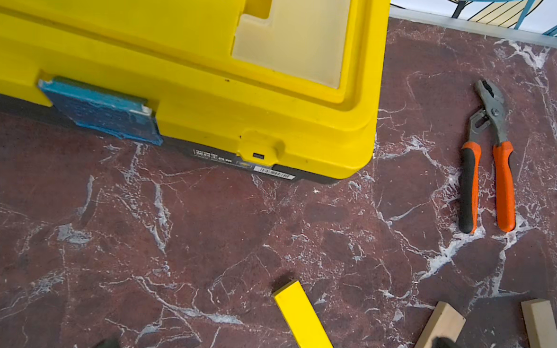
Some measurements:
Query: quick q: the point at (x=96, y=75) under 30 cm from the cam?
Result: Yep.
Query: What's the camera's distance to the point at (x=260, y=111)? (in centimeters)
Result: 18.8 cm.
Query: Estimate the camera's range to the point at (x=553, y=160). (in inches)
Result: 17.9 in.
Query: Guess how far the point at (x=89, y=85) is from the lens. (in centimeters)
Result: 19.0 cm.
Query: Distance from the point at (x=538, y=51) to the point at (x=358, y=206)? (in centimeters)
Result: 38.4 cm.
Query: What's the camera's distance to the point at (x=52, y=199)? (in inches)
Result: 12.3 in.
